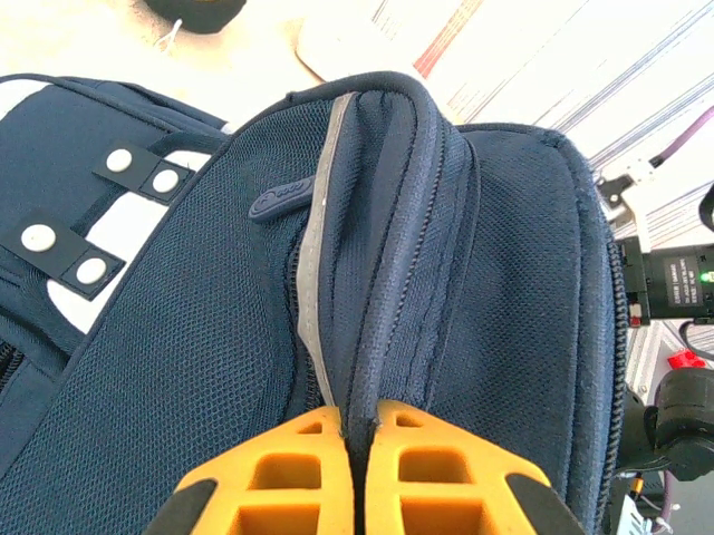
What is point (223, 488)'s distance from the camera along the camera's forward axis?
0.061 meters

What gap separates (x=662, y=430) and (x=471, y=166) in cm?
40.6

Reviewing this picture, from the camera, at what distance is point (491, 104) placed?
26.88 inches

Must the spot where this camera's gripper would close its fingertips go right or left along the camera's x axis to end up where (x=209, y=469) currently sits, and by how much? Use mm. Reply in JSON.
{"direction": "left", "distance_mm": 24}

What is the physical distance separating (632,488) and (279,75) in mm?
619

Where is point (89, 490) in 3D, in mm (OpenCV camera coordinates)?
(-80, 68, 131)

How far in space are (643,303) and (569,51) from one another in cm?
42.2

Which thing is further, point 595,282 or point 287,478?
point 595,282

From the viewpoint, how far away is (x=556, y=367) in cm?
10.5

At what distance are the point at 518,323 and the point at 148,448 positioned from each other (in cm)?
11.3

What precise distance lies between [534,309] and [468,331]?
1.8 centimetres

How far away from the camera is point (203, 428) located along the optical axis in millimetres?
128

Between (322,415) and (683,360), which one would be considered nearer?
(322,415)

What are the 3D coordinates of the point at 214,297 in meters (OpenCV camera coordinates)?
(-0.045, 0.010, 0.141)

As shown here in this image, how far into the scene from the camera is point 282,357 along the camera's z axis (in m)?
0.129

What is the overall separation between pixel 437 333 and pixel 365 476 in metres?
0.053

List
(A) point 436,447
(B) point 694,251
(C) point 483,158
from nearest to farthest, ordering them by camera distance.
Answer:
(A) point 436,447, (C) point 483,158, (B) point 694,251

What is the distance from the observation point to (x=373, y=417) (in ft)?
0.261

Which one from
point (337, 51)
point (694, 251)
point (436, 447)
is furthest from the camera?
point (337, 51)

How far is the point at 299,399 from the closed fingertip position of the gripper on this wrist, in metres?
0.035

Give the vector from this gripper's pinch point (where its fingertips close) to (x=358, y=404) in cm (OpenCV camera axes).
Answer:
(-0.1, -1.0, -1.5)

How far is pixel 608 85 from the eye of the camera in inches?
22.72

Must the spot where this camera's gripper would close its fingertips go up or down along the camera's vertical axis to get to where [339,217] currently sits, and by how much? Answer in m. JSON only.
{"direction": "up", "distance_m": 0.047}

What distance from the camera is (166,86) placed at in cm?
42.1

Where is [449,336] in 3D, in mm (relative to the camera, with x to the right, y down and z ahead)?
(25, 18, 116)

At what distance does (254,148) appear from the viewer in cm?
15.3
